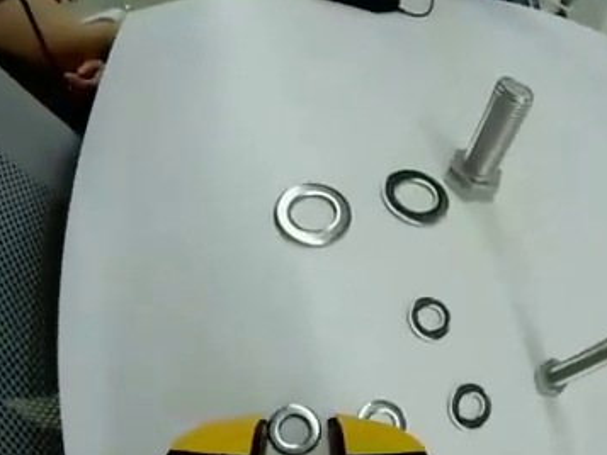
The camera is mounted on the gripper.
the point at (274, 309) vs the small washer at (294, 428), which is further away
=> The point at (274, 309).
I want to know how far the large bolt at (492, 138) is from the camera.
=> Approx. 0.15 m.
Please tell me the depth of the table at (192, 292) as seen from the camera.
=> Approx. 0.15 m.
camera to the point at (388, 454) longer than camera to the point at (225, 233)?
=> No.
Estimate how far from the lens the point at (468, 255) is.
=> Approx. 0.16 m.
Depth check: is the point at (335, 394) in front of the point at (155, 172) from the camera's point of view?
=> Yes.
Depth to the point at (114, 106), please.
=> Approx. 0.23 m.
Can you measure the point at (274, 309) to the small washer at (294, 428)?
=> Approx. 0.05 m.
